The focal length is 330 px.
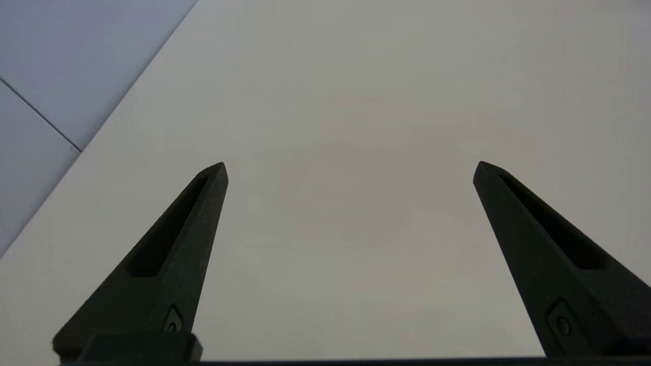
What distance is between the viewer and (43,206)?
0.936 ft

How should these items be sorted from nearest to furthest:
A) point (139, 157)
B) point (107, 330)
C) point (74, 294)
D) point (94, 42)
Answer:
point (107, 330)
point (74, 294)
point (139, 157)
point (94, 42)

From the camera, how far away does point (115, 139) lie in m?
0.326

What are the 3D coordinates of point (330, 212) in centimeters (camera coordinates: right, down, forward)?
(0.0, 1.8, 24.0)

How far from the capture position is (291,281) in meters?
0.212

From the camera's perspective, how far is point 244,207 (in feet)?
0.830

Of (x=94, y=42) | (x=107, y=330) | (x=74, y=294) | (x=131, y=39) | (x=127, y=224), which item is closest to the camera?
(x=107, y=330)

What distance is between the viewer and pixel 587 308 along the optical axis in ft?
0.221

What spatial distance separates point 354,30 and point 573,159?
0.869 ft

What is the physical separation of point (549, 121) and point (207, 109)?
12.22 inches

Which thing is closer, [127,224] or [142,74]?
[127,224]

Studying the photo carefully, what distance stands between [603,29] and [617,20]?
0.88 inches

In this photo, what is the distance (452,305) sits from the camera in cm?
19.0

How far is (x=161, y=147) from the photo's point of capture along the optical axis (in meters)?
0.307

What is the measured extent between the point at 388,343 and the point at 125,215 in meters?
0.225

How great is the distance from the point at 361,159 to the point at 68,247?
0.241 metres

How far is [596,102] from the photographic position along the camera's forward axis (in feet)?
0.868

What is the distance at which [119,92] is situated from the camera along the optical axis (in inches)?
14.35

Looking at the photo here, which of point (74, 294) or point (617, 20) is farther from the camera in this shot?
point (617, 20)

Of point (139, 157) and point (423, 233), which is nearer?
point (423, 233)

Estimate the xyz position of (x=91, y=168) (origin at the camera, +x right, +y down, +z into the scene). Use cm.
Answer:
(-22.4, -1.8, 30.5)

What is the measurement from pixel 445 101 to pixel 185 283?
270 millimetres

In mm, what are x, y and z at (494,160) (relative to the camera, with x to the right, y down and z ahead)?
(123, -20, 246)
